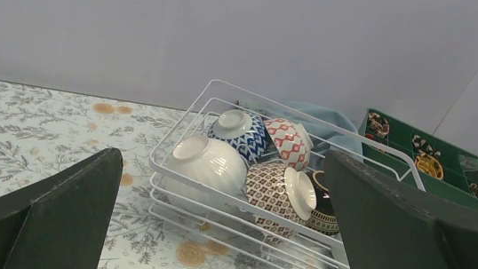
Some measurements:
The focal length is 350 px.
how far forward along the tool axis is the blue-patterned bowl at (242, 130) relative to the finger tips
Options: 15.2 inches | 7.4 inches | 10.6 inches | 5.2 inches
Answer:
10.6 inches
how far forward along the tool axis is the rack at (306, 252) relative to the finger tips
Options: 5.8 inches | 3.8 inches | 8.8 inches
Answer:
3.8 inches
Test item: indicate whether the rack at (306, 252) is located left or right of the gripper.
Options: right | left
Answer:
right
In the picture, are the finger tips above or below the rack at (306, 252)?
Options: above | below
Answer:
above
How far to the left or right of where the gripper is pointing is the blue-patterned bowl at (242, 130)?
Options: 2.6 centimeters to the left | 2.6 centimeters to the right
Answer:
2.6 centimeters to the right
